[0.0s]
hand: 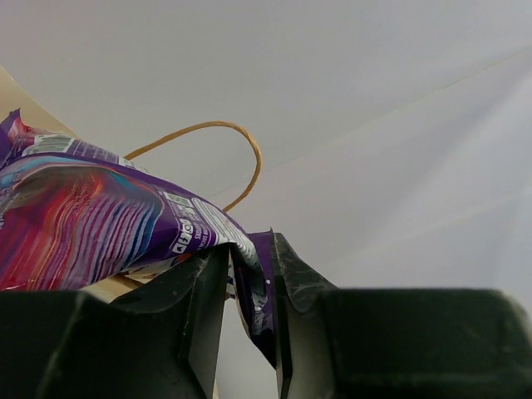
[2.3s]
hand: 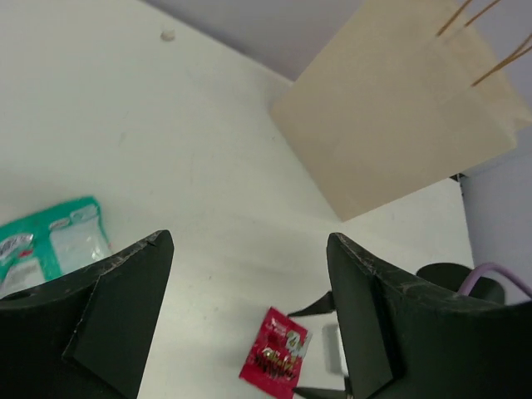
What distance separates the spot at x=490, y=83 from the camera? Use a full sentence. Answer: The z-distance from the camera to the spot at x=490, y=83 is 0.462 m.
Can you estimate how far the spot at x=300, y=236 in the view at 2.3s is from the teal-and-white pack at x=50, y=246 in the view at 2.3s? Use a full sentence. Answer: The actual distance between the teal-and-white pack at x=50, y=246 in the view at 2.3s and the spot at x=300, y=236 in the view at 2.3s is close to 0.372 m.
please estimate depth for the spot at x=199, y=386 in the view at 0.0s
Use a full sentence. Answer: The range from the camera to the spot at x=199, y=386 in the view at 0.0s is 0.085 m.
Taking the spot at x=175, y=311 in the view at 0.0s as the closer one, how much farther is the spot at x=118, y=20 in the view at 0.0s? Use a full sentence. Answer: Taking the spot at x=175, y=311 in the view at 0.0s as the reference, the spot at x=118, y=20 in the view at 0.0s is farther away by 0.275 m.
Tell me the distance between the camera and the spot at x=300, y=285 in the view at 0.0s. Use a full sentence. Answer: Looking through the camera, the spot at x=300, y=285 in the view at 0.0s is about 0.083 m away.
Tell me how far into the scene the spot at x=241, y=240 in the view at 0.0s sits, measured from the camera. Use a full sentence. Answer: Relative to the camera, the spot at x=241, y=240 in the view at 0.0s sits at a depth of 0.124 m.
